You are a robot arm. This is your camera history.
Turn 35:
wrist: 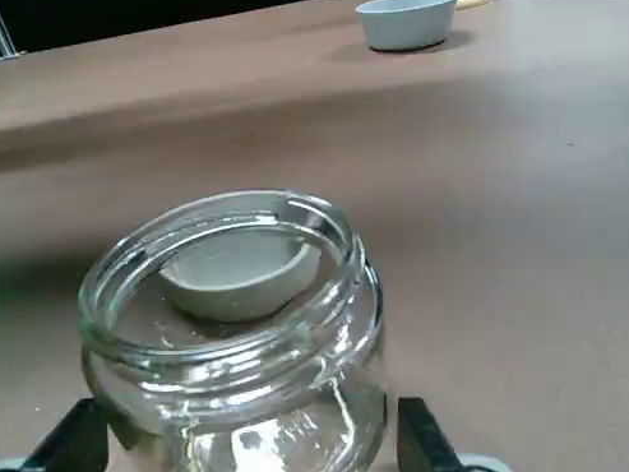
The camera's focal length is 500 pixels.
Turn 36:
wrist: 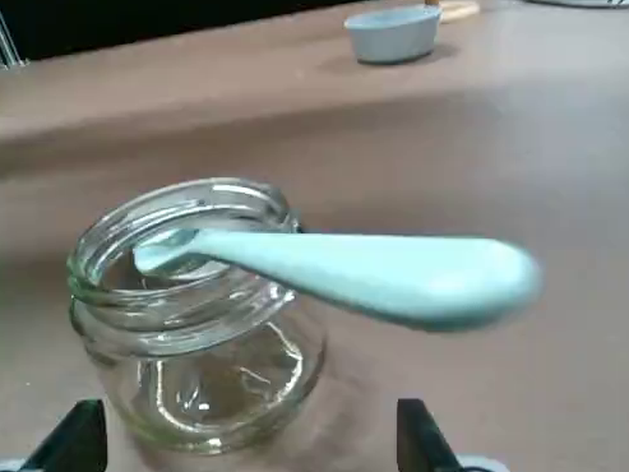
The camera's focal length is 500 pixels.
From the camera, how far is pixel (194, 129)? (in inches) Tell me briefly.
Its depth is about 19in.
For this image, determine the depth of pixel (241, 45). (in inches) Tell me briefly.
Roughly 35in from the viewpoint.
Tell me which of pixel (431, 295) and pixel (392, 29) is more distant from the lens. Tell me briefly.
Pixel (392, 29), by depth.
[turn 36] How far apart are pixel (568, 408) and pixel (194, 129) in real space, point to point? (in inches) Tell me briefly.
My estimate is 16in.
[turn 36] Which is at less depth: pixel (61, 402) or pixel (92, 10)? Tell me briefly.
Should be pixel (61, 402).
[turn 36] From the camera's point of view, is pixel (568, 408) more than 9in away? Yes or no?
No
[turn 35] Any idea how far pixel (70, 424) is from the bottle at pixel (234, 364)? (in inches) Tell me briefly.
Just about 2in.
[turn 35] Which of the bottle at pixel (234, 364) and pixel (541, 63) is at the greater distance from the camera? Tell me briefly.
Pixel (541, 63) is further.
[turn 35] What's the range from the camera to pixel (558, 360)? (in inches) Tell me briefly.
It's about 7in away.
